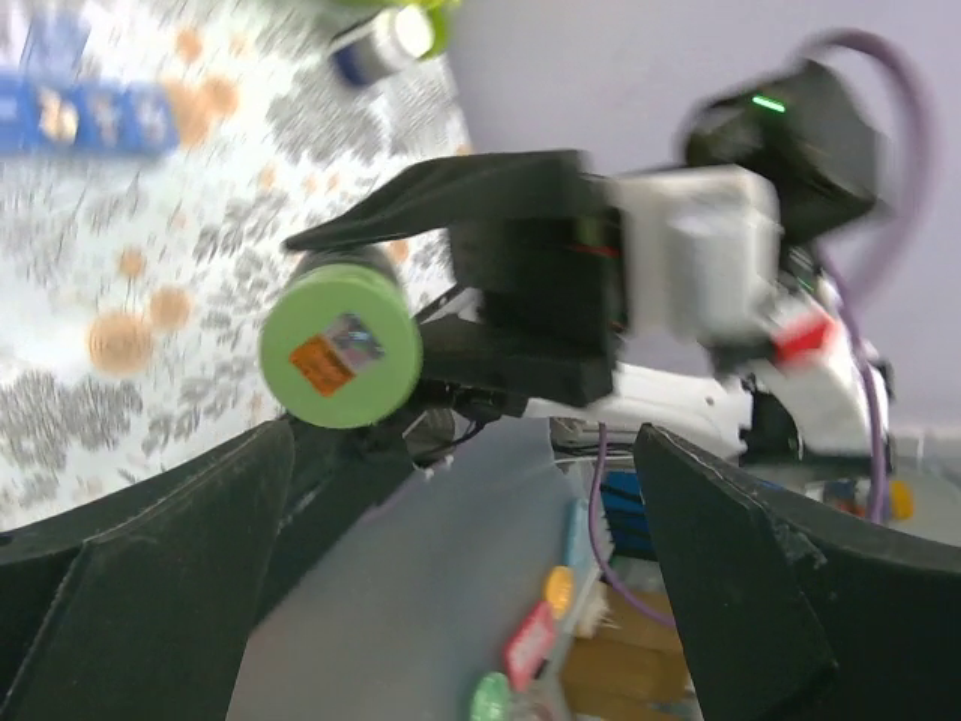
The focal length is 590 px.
Euclidean distance to the orange sticker from fingertips ... 5.9 cm
